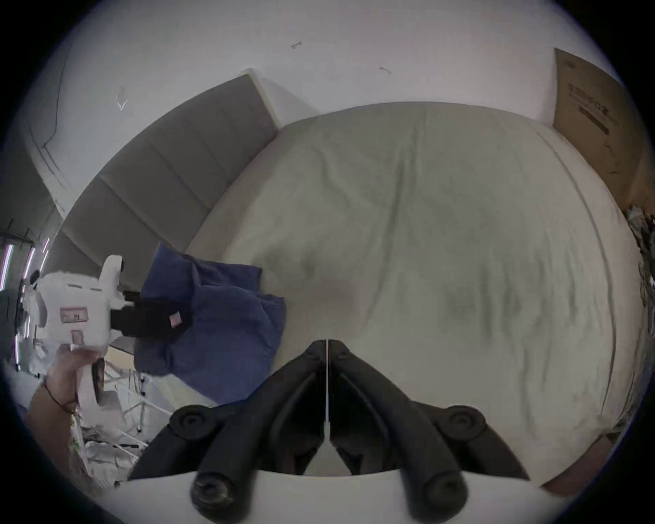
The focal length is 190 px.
Input: What's the z-distance of pixel (197, 131) from the camera?
A. 433 mm B. 241 mm
Output: A.
Input: What's the depth of pixel (411, 296) in this frame?
A. 133 mm B. 219 mm
Output: B.
Input: For pixel (250, 162) and pixel (411, 201), which is farther from the camera?
A. pixel (411, 201) B. pixel (250, 162)
Output: B.
Input: At what distance from the camera does pixel (460, 284) appear?
A. 390 mm B. 106 mm C. 204 mm D. 748 mm
Output: C.
Input: Has pixel (274, 220) got more than 740 mm of space between it and the camera?
A. No B. Yes
Output: A.
Input: How far are pixel (328, 121) and pixel (197, 131) from each other?
A. 939 mm B. 268 mm C. 1759 mm D. 501 mm
Output: D.
Input: Give me the range from the camera to pixel (328, 121).
A. 1283 mm B. 338 mm C. 658 mm
Output: C.
